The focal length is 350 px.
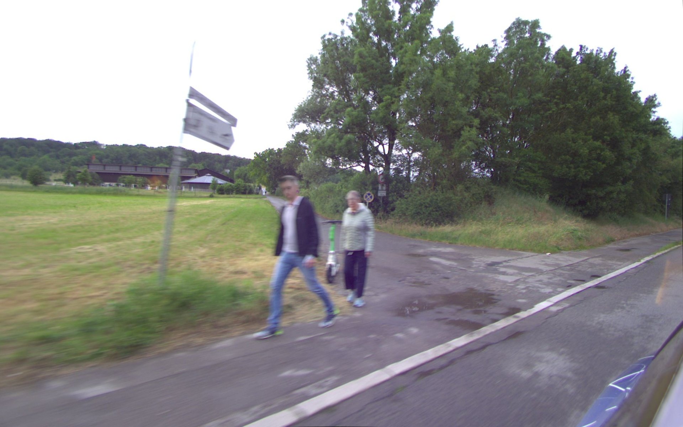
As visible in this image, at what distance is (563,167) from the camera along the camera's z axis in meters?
19.0

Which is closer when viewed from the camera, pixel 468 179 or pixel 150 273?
pixel 150 273

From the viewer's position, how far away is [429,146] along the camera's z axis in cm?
1710

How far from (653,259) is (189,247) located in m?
14.0

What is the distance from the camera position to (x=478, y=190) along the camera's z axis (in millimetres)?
17146

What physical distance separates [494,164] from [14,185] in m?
91.6

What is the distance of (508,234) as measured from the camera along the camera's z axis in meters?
13.2

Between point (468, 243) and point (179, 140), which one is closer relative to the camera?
point (179, 140)

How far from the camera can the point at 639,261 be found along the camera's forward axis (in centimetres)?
1047

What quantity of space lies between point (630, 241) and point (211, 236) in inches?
740

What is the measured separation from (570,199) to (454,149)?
9.40 metres

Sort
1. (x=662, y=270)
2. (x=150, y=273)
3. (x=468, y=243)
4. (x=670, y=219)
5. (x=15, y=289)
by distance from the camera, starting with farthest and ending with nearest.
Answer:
(x=670, y=219), (x=468, y=243), (x=662, y=270), (x=150, y=273), (x=15, y=289)

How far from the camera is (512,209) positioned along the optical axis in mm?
16437

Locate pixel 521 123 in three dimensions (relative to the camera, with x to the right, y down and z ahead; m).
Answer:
(10.35, -4.62, 19.78)

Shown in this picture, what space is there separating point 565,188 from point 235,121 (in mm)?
20526

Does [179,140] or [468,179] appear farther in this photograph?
[468,179]

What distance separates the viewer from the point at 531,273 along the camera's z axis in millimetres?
7986

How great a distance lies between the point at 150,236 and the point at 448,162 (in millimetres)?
13244

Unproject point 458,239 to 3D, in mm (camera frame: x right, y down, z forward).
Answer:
(4695, 1111, 13609)

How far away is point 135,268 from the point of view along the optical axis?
685cm

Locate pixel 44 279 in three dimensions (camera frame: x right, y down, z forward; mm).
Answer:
(-4911, 1132, 5929)

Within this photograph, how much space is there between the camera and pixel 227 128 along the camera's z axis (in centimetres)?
543

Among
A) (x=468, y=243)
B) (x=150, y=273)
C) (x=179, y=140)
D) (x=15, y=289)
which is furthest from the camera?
(x=468, y=243)
